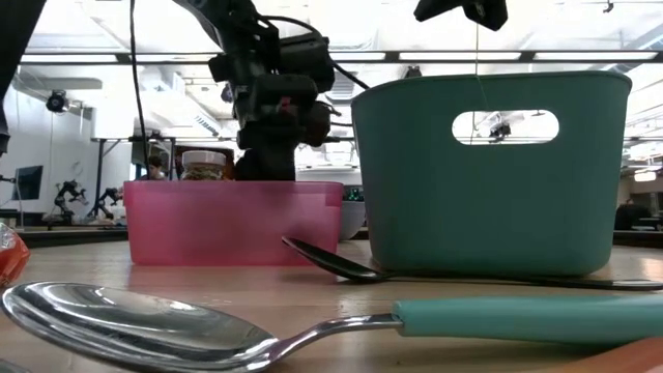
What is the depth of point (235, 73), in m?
0.407
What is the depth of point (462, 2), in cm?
40.4
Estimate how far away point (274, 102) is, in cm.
34.7
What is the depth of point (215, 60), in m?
0.422
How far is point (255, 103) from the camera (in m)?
0.316
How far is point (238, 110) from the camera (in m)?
0.394
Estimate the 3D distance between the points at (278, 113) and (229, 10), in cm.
15.8
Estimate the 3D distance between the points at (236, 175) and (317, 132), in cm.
11.8
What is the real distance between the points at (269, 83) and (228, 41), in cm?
15.6
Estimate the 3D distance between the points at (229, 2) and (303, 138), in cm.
18.2
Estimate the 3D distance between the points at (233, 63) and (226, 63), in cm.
1.9
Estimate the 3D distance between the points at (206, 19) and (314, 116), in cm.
17.6
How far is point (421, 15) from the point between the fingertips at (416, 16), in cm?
0.7
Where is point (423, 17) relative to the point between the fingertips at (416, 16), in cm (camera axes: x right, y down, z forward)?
0.7, 0.3, -0.3
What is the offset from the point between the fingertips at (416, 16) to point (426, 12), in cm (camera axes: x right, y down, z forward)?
1.0, -0.2, -0.3
